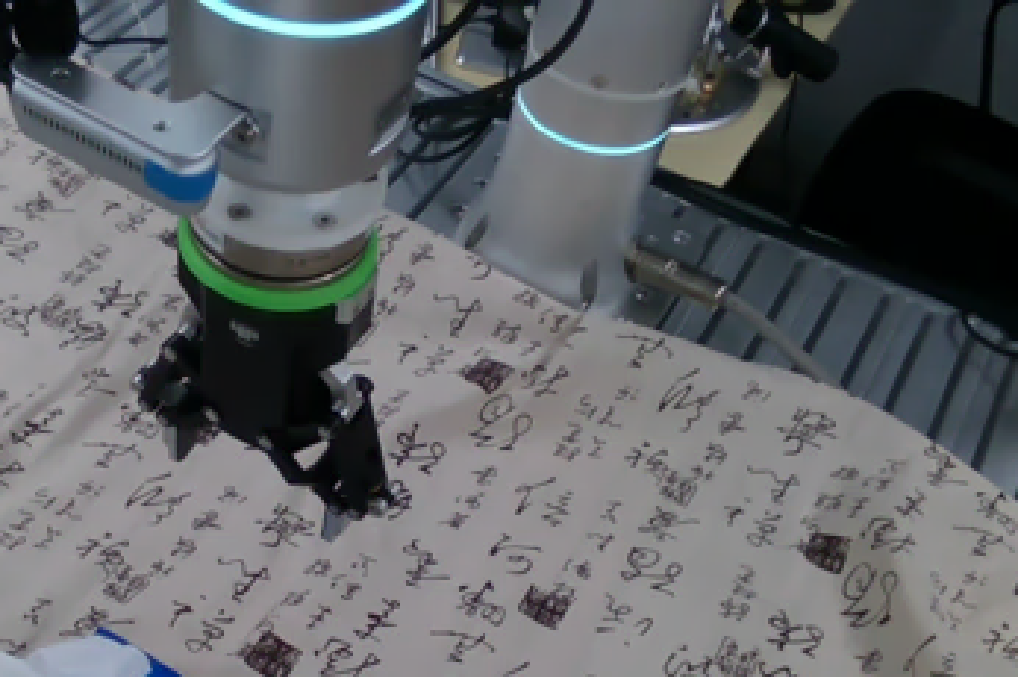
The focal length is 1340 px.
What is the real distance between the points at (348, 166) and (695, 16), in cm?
53.4
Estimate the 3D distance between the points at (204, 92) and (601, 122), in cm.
57.1
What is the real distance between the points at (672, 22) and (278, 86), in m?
0.552
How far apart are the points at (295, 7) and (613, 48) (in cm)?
55.9
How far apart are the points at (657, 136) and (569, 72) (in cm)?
9.6
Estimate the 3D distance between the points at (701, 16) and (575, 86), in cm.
9.9
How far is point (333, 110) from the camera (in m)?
0.493
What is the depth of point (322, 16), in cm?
46.0
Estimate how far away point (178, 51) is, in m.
0.501
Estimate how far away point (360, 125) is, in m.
0.505
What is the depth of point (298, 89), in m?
0.483
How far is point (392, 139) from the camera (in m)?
0.530
